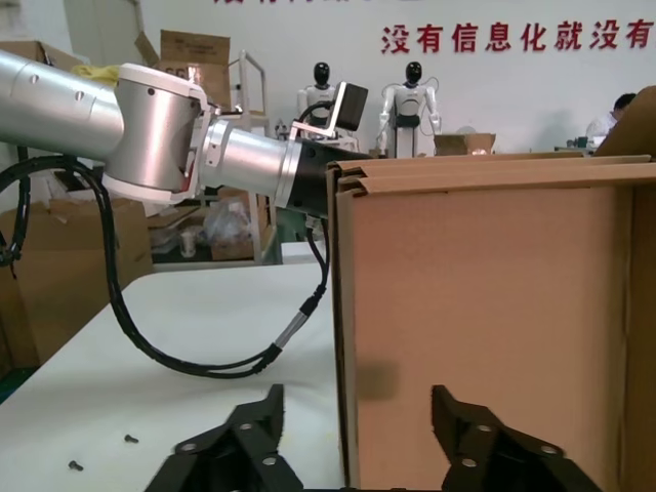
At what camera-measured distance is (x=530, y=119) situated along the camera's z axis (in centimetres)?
422.4

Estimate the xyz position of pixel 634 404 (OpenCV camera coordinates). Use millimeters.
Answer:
(182, 93, 237)

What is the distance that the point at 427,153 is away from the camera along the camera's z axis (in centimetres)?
375.4

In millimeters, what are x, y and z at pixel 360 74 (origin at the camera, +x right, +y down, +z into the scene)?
(303, -1759, 4040)

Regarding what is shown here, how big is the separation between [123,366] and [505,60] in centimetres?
460.8

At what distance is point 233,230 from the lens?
1.879 metres

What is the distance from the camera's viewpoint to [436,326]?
0.727ft

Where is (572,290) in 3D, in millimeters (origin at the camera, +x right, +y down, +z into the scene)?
(139, 24, 228)

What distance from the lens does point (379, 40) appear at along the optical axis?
396.0 cm

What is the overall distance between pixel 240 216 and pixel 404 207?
5.785ft

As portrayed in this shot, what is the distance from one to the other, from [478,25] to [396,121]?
137.7 cm

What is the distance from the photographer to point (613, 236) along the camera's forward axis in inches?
8.89

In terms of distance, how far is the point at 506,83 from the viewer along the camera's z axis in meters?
4.125

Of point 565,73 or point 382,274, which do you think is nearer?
point 382,274

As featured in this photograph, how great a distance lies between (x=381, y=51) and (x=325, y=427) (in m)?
4.229

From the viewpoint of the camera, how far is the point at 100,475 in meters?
0.332

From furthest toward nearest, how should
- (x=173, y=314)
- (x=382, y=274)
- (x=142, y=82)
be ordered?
(x=173, y=314)
(x=142, y=82)
(x=382, y=274)

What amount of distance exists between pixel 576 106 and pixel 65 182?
465.5 cm

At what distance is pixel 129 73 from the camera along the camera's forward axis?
13.83 inches

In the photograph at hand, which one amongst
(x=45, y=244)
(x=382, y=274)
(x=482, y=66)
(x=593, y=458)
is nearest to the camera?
(x=382, y=274)

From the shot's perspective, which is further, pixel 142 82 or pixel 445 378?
pixel 142 82

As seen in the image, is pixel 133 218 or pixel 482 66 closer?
pixel 133 218

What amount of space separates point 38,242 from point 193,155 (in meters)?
1.526
